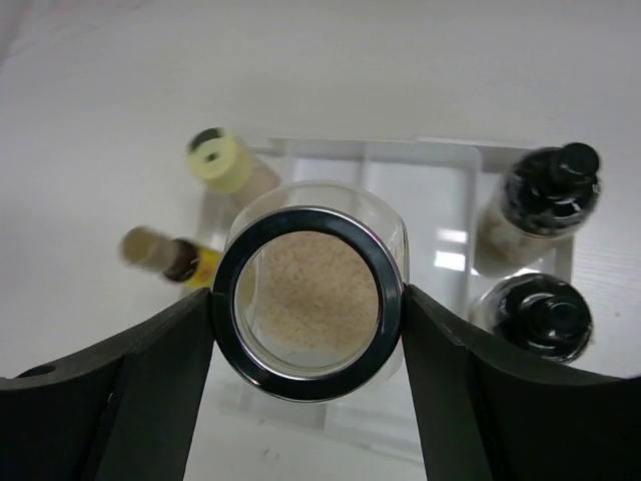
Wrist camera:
Need depth of the yellow-capped bottle at (x=220, y=160) from the camera. Answer: 31.6 cm
is the white divided tray at (x=400, y=150) closer than 20 cm to the camera
True or false? Answer: false
Who's closer to the camera, the slim dark yellow-labelled bottle at (x=175, y=256) or the spot at (x=308, y=455)? Answer: the slim dark yellow-labelled bottle at (x=175, y=256)
Check whether the spot at (x=427, y=228) lies at a greater depth than the spot at (x=62, y=385). True or false? Answer: true
Let me check the distance from the yellow-capped bottle at (x=220, y=160) to the white divided tray at (x=400, y=150). Answer: 16.8 cm
Tell me the distance between the slim dark yellow-labelled bottle at (x=175, y=256) and the spot at (x=325, y=219). Answer: 18.1 cm
Would you say the spot at (x=239, y=36) or the spot at (x=342, y=340) is farther from the camera? Answer: the spot at (x=239, y=36)
